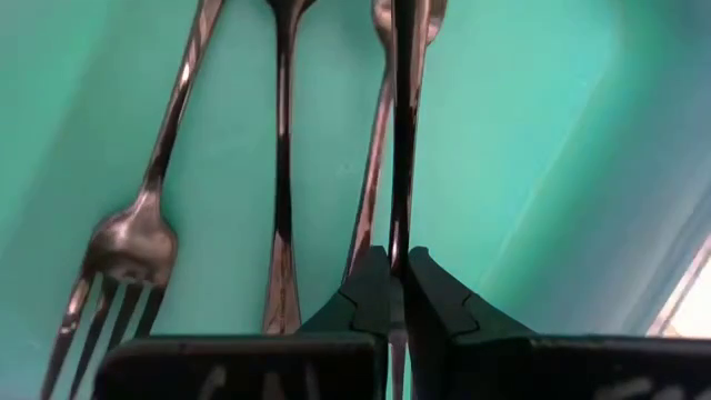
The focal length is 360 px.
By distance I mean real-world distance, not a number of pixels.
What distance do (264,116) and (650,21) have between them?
16.5 cm

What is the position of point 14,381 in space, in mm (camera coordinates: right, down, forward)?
(-112, 58, 116)

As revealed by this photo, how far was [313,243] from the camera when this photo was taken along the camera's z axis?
0.14 metres

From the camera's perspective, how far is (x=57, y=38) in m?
0.10

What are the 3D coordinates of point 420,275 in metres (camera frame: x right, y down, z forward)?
(0.014, 0.017, 0.084)

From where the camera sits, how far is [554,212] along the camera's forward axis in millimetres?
163

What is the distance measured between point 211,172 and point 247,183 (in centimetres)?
1.2

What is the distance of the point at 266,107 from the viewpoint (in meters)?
0.12

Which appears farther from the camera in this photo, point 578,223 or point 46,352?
point 578,223

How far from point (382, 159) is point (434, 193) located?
0.101 ft

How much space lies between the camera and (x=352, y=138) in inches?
5.28

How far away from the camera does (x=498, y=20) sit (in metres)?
0.14

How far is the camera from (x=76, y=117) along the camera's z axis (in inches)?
4.16

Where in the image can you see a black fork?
(402, 122)

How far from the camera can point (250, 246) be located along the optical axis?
5.15 inches

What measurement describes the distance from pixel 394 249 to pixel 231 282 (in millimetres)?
68

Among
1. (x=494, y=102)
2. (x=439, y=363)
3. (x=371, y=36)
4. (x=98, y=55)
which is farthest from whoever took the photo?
(x=494, y=102)

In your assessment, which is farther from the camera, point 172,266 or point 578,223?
point 578,223
